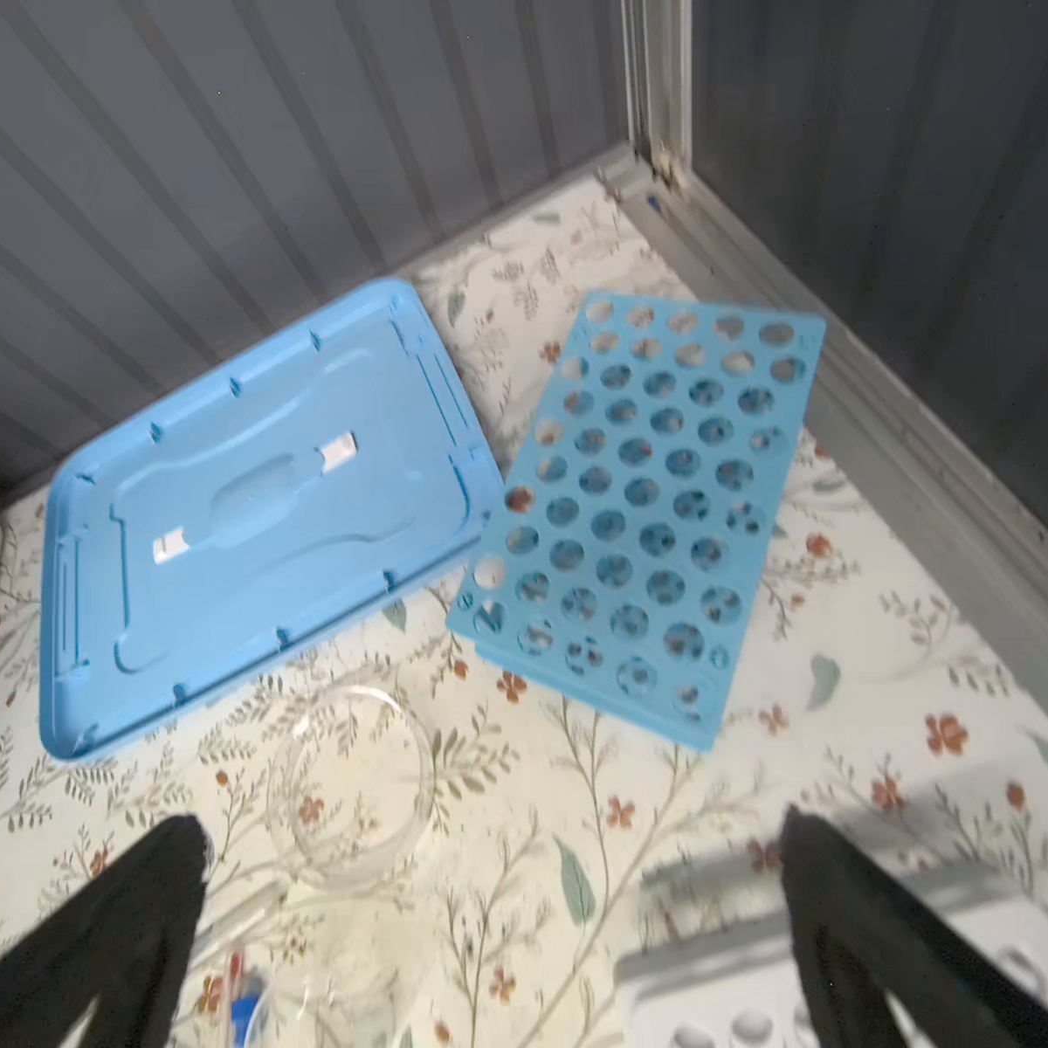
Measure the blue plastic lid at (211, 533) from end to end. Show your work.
Physical size ~ 33.4 cm
Endpoints: (42, 626), (465, 396)
Apparent size = sqrt((465 - 42)**2 + (626 - 396)**2) = 481 px
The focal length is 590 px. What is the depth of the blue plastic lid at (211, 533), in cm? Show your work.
Distance = focal length * physical size / apparent size = 590 * 33.4 / 481 = 41.0 cm
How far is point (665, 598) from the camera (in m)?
0.26
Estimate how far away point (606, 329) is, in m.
0.33
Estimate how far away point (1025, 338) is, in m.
0.28
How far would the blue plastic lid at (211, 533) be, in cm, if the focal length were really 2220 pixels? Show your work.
Distance = focal length * physical size / apparent size = 2220 * 33.4 / 481 = 154.2 cm
